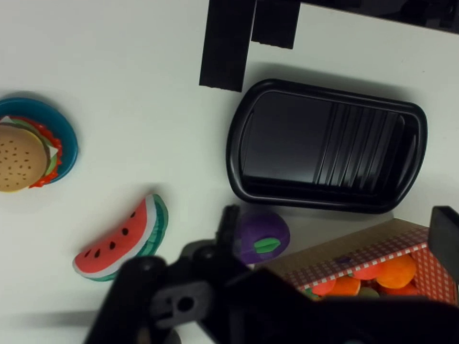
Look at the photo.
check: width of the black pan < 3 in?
no
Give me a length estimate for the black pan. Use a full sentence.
At its longest, the black pan measures roughly 10.1 in.
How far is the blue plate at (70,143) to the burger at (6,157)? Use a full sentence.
The segment joining the blue plate and the burger has a length of 2.6 in.
